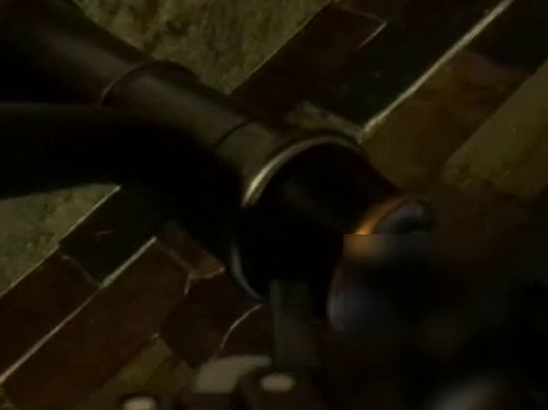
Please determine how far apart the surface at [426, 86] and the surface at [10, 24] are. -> 7.5 in
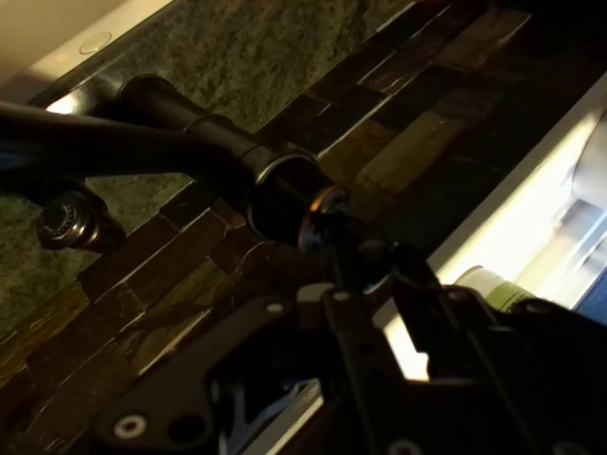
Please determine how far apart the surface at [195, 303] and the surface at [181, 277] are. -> 1.3 in
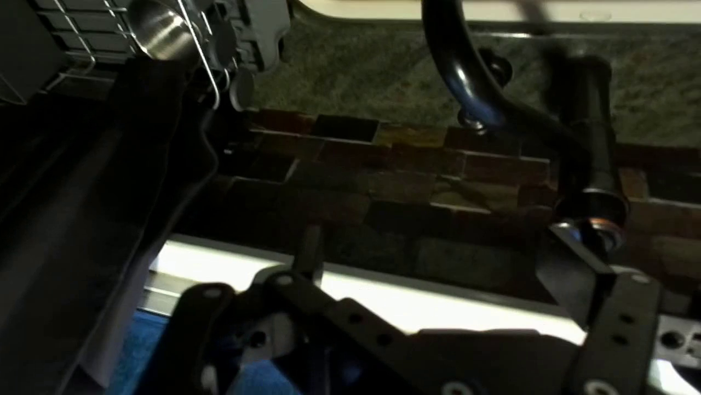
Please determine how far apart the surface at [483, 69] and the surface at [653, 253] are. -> 12.7 in
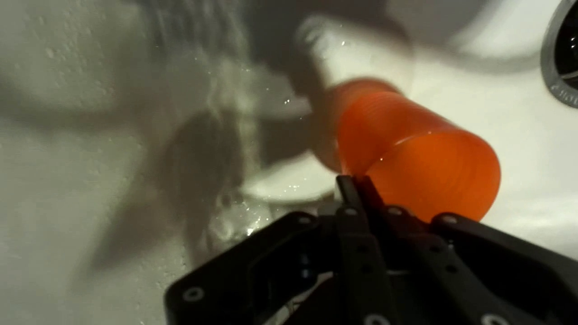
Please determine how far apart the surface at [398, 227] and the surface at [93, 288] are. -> 11.5 in
